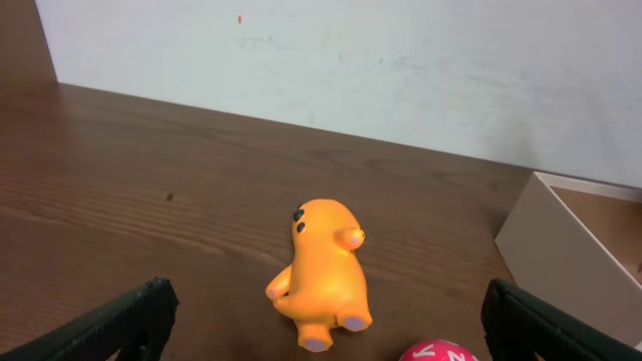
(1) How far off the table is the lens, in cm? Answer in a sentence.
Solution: The camera is at 24.3 centimeters.
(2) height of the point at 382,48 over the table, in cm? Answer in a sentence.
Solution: It's 16.0 centimeters up.
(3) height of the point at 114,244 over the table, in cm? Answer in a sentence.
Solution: Its height is 0.0 centimeters.
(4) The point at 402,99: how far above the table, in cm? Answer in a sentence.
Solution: It's 8.4 centimeters up.
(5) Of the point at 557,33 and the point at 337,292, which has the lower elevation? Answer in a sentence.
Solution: It's the point at 337,292.
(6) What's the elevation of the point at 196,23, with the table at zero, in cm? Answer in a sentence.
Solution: It's 14.7 centimeters up.
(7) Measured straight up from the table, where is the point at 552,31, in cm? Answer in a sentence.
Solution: Its height is 23.0 centimeters.
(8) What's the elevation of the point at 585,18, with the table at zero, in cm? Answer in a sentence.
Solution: It's 25.3 centimeters up.
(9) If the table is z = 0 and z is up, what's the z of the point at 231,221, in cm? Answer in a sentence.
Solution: It's 0.0 centimeters up.
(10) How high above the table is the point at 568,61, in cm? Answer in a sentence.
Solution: It's 19.2 centimeters up.
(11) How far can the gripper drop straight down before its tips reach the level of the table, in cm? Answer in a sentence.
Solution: The drop is 16.5 centimeters.
